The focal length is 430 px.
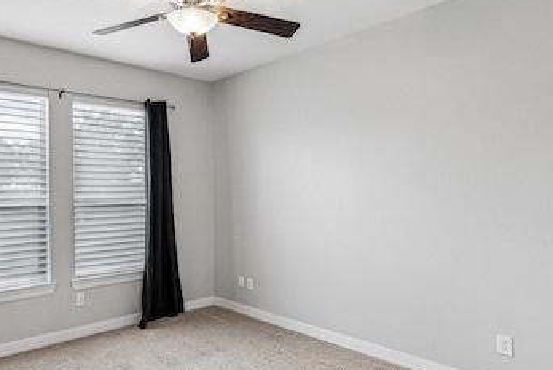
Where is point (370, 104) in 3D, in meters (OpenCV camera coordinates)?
(0.72, -0.65, 3.72)

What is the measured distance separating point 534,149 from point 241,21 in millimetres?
1952

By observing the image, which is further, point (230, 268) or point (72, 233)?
point (230, 268)

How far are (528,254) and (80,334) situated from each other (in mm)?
3514

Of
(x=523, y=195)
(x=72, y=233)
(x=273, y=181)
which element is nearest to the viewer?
(x=523, y=195)

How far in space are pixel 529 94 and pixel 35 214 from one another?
3.72 metres

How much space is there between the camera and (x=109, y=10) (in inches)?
114

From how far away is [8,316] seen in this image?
10.4 feet

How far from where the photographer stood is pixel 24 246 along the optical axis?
3.33m

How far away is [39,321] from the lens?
3.37m

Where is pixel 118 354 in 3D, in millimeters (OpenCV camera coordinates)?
(-1309, 1401, 3315)

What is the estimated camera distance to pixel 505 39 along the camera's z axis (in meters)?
3.08

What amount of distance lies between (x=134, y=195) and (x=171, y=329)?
1.37 m

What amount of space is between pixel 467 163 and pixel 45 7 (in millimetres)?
3111

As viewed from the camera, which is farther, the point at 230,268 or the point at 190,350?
the point at 230,268

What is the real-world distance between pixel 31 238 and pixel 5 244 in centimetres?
21

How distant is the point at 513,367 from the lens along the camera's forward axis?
3.03 m

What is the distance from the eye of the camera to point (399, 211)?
3.56 metres

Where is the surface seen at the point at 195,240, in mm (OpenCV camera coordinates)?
(-954, 629, 4768)

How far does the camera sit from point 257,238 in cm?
453

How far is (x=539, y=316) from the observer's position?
9.70ft

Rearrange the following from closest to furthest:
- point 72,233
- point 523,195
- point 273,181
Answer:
1. point 523,195
2. point 72,233
3. point 273,181

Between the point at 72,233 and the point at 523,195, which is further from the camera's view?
the point at 72,233
